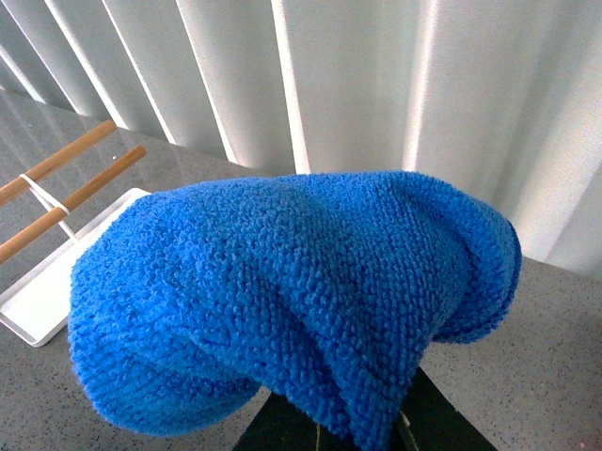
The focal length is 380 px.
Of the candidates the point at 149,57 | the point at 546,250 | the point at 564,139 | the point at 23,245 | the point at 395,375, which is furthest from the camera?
the point at 149,57

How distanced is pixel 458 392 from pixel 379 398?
1.080ft

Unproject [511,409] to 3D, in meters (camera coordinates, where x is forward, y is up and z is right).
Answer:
(0.323, -0.156, 0.183)

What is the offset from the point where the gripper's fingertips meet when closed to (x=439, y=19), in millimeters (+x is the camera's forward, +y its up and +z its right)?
(204, 196, 106)

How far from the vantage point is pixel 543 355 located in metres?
0.35

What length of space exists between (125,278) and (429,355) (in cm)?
35.2

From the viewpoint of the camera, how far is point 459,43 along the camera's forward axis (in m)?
0.32

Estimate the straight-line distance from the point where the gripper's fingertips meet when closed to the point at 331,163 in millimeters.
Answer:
446

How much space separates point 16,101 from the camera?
877mm

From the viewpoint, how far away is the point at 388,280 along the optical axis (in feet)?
0.24

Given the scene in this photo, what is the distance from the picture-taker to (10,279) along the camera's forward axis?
0.47 meters

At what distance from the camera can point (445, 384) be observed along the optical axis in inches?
13.59

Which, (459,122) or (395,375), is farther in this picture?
(459,122)

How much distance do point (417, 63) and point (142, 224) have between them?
13.02 inches

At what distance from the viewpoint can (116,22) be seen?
20.84 inches

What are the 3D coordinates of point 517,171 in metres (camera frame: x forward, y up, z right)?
(0.397, 0.063, 0.231)

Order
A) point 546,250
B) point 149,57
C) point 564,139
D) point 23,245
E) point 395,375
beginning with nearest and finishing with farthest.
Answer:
point 395,375 → point 564,139 → point 23,245 → point 546,250 → point 149,57

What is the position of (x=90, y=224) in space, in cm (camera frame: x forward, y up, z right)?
(53.7, 0.8, -30.4)

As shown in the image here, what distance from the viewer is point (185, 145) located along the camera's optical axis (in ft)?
2.19

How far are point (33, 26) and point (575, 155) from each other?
825 mm

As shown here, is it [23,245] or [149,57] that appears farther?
[149,57]

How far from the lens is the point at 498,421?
318mm

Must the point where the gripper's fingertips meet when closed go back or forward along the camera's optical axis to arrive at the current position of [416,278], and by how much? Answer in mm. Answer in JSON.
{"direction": "back", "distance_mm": 26}

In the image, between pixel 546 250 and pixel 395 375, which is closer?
pixel 395 375

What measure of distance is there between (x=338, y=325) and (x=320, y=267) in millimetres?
11

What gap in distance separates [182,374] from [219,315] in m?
0.02

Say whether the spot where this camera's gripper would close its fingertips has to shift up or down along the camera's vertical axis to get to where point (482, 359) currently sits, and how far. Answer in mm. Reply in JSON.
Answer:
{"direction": "down", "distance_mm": 102}
